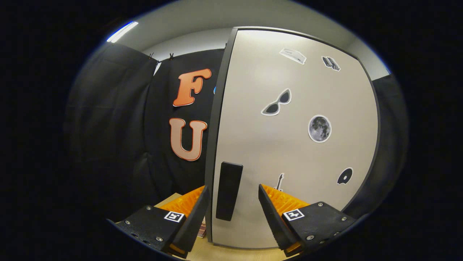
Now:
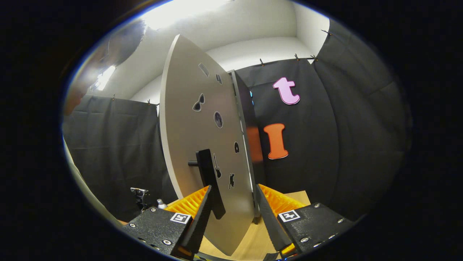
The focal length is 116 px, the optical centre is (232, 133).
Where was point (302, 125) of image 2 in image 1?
hidden
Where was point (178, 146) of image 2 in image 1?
moved
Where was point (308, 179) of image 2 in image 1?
hidden
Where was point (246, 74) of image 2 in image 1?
hidden
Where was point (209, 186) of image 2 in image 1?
on the gripper
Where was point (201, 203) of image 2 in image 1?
on the gripper
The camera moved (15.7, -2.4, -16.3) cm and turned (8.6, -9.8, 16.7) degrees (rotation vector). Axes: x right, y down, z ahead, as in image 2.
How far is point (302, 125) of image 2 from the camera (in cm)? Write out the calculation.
Same point in image 1: hidden, so can't triangulate
Depth: about 67.7 cm
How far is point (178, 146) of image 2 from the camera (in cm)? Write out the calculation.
Same point in image 1: it moved, so can't triangulate
Depth: about 14.1 cm
